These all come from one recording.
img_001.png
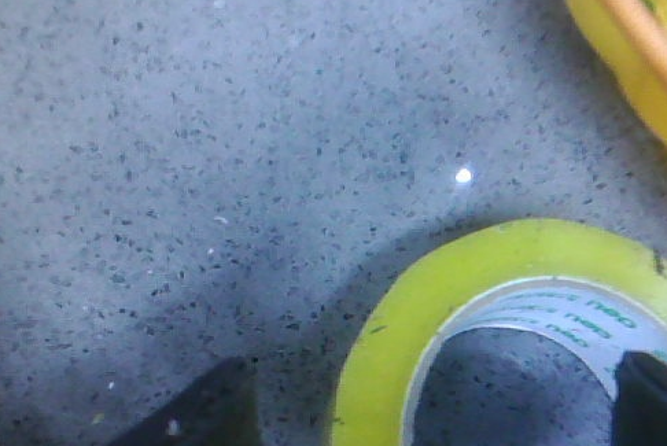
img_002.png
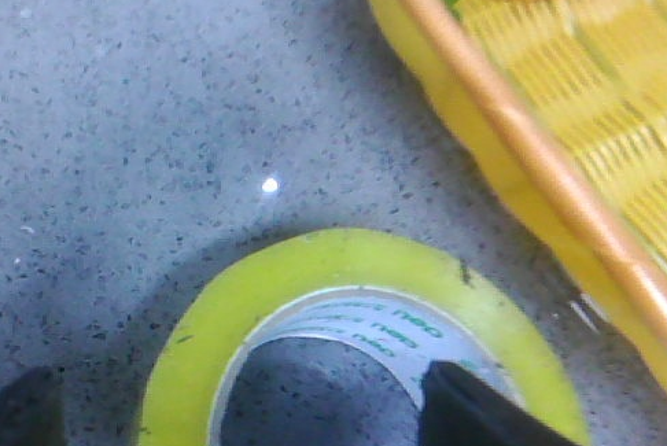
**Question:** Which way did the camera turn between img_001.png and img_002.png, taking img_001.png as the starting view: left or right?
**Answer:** right

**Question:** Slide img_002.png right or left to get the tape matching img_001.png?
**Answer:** right

